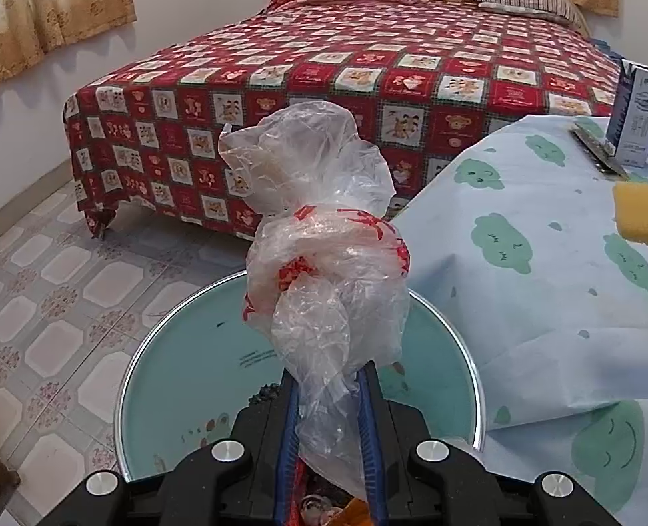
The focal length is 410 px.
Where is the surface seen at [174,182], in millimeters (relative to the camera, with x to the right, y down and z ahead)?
(-417, -227, 1081)

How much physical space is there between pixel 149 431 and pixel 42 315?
122.4 cm

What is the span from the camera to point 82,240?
1.441 meters

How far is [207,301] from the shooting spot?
295 millimetres

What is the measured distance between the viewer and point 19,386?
914 mm

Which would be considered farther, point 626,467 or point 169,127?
point 169,127

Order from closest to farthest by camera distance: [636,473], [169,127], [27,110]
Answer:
1. [636,473]
2. [169,127]
3. [27,110]

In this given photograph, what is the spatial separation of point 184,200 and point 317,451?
3.641ft

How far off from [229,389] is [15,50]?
1975 millimetres

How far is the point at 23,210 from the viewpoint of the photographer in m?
1.661

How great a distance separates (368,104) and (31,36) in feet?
5.747

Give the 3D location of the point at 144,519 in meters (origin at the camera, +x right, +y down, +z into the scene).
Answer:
(-0.033, 0.047, 0.059)

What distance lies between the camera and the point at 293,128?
153 millimetres

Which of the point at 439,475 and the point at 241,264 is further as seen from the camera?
the point at 241,264

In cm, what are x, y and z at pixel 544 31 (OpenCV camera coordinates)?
(89.3, -95.2, 130.8)

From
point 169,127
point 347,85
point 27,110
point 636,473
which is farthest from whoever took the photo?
point 27,110

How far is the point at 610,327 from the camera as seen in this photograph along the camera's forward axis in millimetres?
220

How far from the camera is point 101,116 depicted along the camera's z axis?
1.039 m

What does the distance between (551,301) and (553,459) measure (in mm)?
103

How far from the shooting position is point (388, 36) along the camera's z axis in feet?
3.443

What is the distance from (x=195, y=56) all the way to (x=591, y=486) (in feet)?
4.165

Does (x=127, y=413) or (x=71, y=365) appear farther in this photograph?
(x=71, y=365)

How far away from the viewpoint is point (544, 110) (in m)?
0.581
